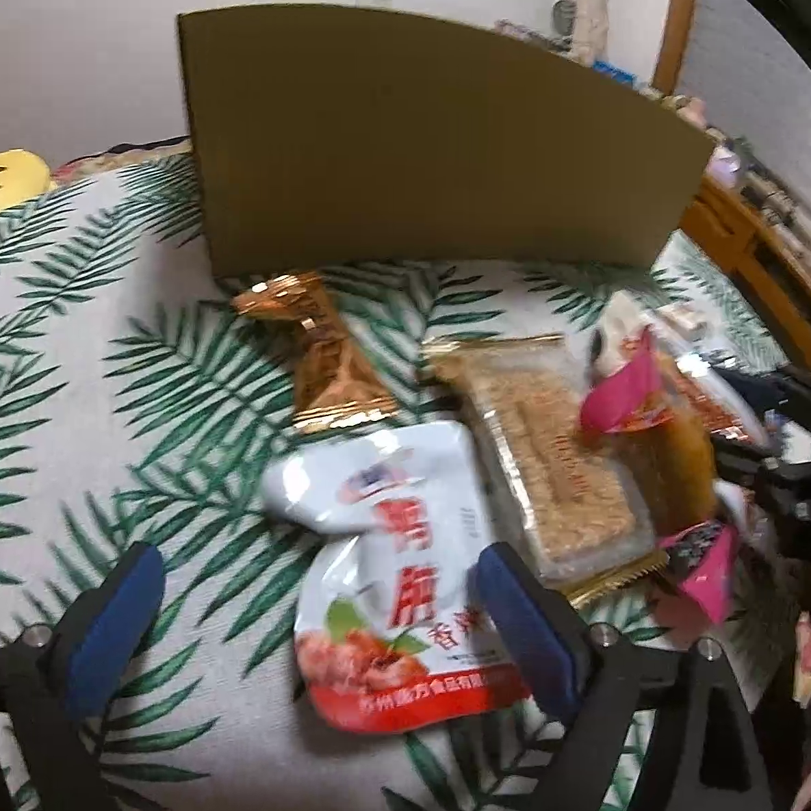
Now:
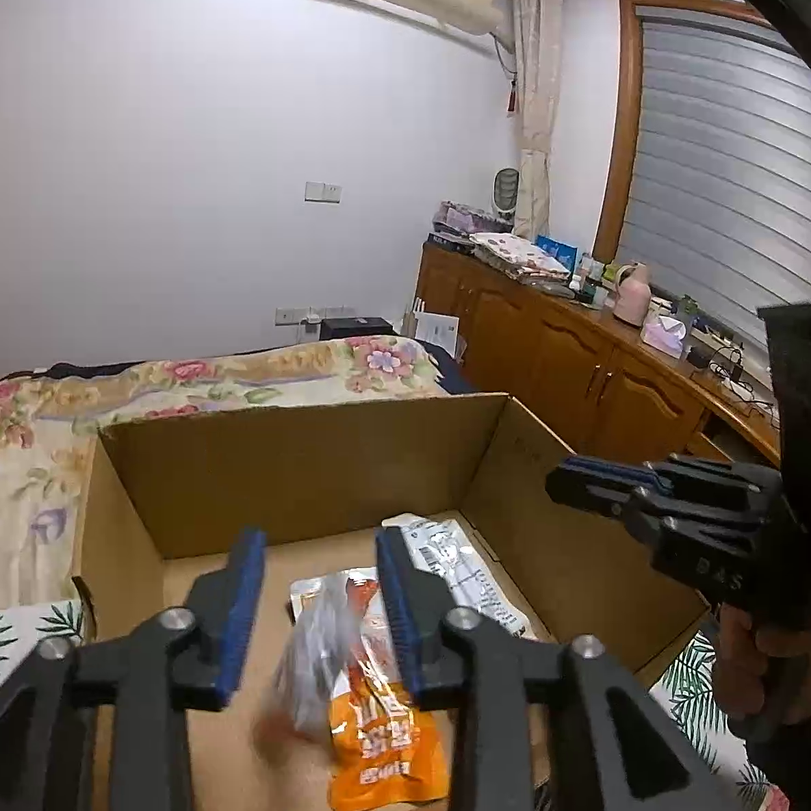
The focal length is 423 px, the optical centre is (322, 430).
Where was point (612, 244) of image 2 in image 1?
[671, 79]
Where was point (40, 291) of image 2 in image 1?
[91, 106]
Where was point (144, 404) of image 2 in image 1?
hidden
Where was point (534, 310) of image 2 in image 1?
hidden
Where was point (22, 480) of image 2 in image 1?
hidden
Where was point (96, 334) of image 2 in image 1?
[151, 136]
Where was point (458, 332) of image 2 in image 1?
hidden
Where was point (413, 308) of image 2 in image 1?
hidden
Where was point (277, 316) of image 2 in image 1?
hidden
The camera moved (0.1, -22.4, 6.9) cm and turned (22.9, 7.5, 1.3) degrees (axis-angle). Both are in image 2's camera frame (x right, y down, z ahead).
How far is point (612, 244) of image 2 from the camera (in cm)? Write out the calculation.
Match in image 1: (671, 79)
Lens distortion: too large to triangulate
Depth: about 139.5 cm
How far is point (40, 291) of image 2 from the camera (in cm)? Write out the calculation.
Match in image 1: (91, 106)
Lens distortion: too large to triangulate
Depth: about 139.2 cm
